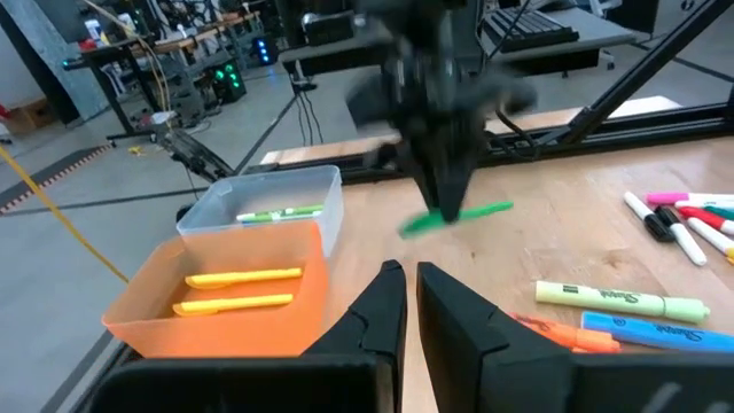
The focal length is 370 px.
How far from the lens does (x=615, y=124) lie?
0.55 m

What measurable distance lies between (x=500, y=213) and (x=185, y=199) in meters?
2.65

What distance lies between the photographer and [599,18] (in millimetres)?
903

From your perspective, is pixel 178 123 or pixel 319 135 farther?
pixel 178 123

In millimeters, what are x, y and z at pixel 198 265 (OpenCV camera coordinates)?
(-200, 65, 433)

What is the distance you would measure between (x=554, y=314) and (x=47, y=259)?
2948 millimetres

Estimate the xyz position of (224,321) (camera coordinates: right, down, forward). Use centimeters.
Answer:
(-12.2, 9.4, 31.0)

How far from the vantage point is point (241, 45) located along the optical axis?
5.11 m

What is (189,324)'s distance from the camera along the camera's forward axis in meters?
0.31

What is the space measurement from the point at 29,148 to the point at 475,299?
19.527 feet

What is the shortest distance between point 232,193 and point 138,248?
2.06m

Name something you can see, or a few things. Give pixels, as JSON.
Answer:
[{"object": "thin green marker", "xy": [479, 211]}]

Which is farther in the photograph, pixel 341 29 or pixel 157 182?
pixel 157 182

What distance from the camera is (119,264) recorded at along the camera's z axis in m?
2.08

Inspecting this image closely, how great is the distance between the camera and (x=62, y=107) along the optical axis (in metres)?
4.55

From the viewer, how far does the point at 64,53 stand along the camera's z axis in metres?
4.12

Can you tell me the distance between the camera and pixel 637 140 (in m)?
0.52

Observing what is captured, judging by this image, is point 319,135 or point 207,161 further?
point 319,135
